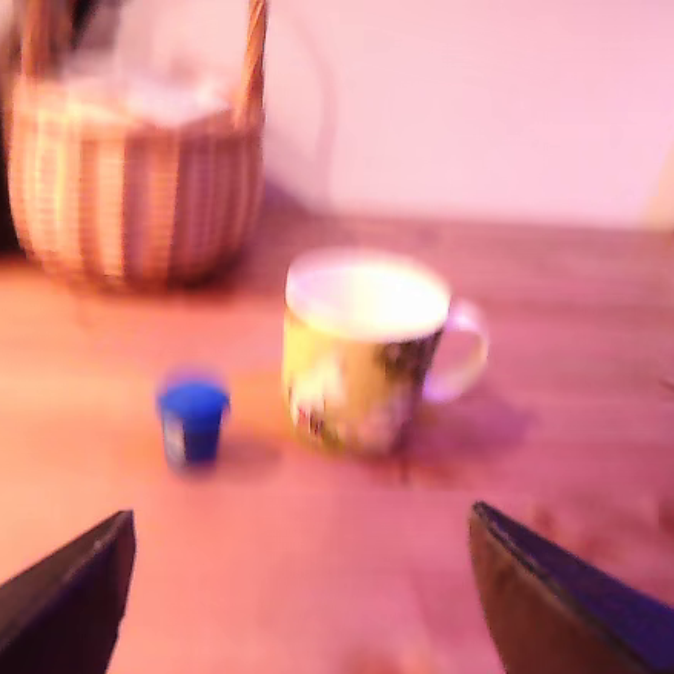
Query: If the photo were rotated 90 degrees clockwise, would the cup at (x=364, y=350) appear above or below the capsule at (x=192, y=421)?
Result: Below.
Query: Should a gripper that must stay clear of the cup at (x=364, y=350) avoid moving right from the capsule at (x=192, y=421), as seen by the camera?
Result: Yes.
